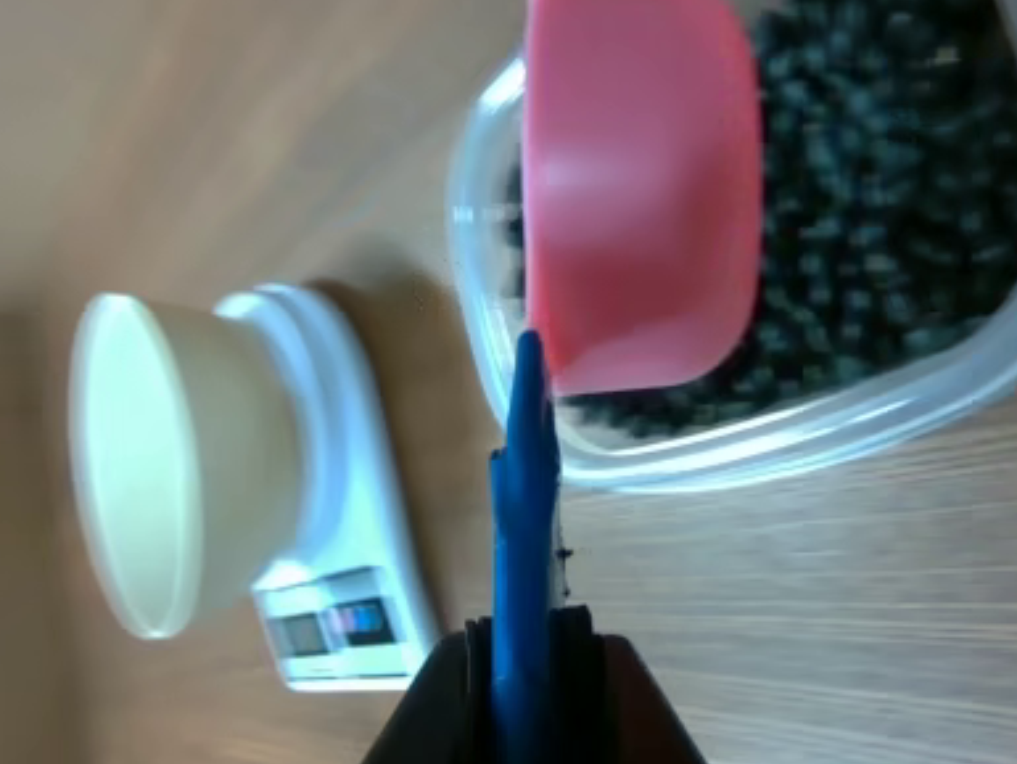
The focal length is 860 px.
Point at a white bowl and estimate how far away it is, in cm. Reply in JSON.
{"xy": [183, 419], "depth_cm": 35.5}
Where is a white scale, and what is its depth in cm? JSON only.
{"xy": [342, 593], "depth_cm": 43.4}
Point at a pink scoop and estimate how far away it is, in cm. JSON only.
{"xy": [640, 157], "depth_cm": 12.6}
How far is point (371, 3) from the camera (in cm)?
40.9
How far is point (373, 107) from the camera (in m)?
0.41
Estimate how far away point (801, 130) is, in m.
0.20
